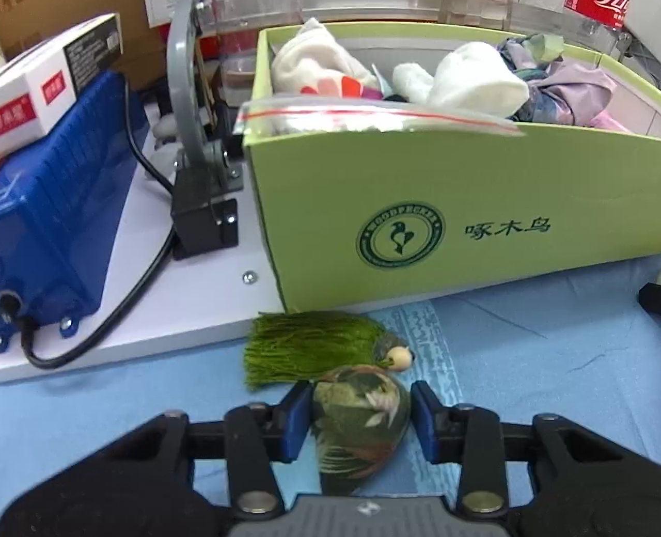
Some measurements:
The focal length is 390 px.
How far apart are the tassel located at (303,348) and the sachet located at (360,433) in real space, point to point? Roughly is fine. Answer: 6 cm
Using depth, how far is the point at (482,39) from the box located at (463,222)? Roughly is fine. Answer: 18 cm
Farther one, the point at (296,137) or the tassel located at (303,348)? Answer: the tassel located at (303,348)
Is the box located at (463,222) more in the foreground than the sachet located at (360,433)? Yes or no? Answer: no
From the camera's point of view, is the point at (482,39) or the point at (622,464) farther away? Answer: the point at (482,39)
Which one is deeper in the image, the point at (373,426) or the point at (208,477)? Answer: the point at (208,477)
